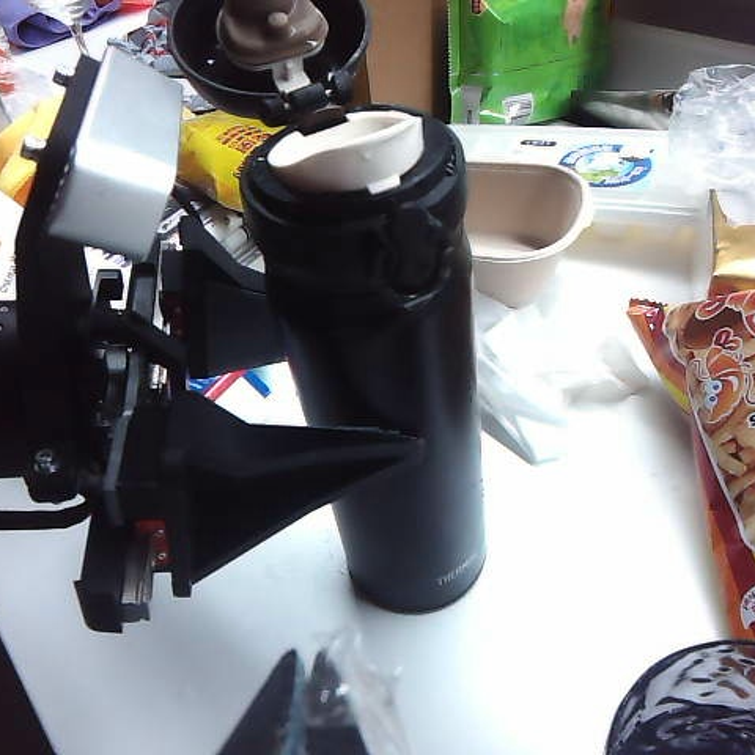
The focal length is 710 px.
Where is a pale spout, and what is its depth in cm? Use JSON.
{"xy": [359, 145], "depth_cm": 17.6}
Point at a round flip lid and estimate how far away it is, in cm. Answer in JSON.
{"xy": [269, 47], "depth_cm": 21.1}
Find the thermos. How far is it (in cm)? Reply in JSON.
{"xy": [390, 354], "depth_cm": 20.8}
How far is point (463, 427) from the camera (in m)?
0.25
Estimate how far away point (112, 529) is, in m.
0.19
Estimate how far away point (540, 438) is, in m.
0.36
